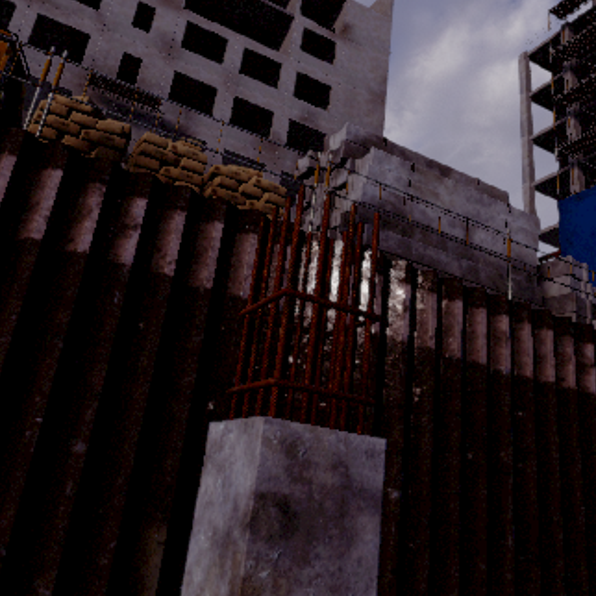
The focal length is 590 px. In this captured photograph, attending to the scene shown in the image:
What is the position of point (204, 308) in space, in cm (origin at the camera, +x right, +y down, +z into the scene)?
(-112, 10, 716)

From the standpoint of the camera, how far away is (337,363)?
8.91 ft

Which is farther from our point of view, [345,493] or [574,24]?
[574,24]

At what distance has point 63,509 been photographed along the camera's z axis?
599 cm

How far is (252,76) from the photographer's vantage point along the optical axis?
41687 millimetres

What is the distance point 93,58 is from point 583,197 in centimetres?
3021

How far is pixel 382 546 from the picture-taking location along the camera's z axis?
7692 millimetres

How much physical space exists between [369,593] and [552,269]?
10586mm

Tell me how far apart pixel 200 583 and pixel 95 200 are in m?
5.22

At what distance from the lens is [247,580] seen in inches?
88.1

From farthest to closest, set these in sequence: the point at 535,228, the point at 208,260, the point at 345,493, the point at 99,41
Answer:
the point at 99,41 > the point at 535,228 > the point at 208,260 > the point at 345,493

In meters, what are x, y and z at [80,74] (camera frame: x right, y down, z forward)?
(-12.18, -12.57, 32.23)

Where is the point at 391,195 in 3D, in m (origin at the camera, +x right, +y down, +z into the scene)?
(1.59, -1.77, 9.97)

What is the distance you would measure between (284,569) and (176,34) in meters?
38.6

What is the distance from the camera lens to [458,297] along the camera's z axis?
9.20 m

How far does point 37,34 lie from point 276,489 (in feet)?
128

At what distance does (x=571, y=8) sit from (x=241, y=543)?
1964 inches

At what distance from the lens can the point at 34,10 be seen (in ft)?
104

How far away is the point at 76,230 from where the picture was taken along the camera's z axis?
6.69 meters

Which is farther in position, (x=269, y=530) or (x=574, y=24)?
(x=574, y=24)

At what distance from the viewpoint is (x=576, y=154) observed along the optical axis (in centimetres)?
3913

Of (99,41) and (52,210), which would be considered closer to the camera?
(52,210)

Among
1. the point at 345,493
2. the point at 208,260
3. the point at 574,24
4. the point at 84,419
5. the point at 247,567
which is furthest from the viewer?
the point at 574,24
